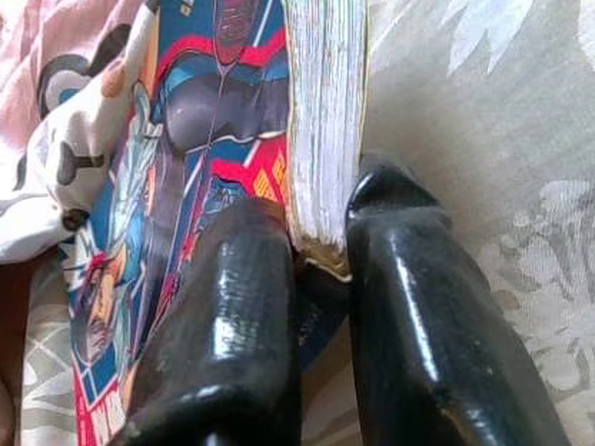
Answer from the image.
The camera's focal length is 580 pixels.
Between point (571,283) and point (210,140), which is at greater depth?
Point (210,140)
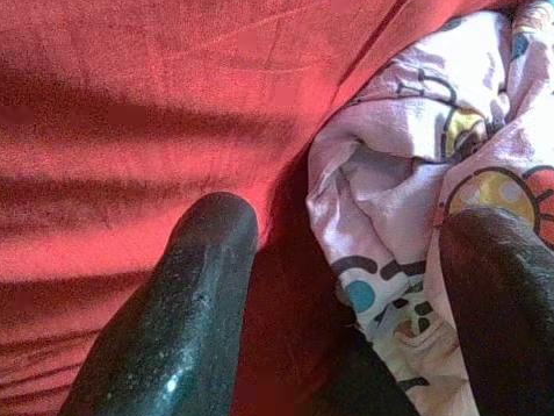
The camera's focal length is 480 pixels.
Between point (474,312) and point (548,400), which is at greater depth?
Point (474,312)
